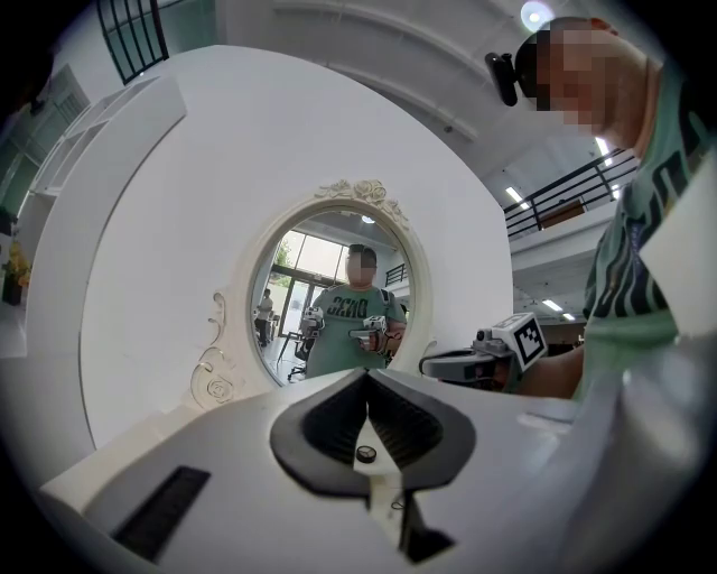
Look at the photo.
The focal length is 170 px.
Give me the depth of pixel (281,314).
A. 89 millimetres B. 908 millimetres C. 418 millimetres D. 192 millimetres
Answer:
C
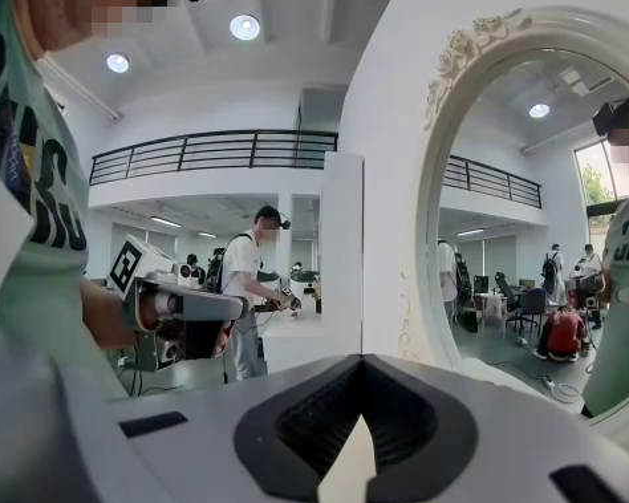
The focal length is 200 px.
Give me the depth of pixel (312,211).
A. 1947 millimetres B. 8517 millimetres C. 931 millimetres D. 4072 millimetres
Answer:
D
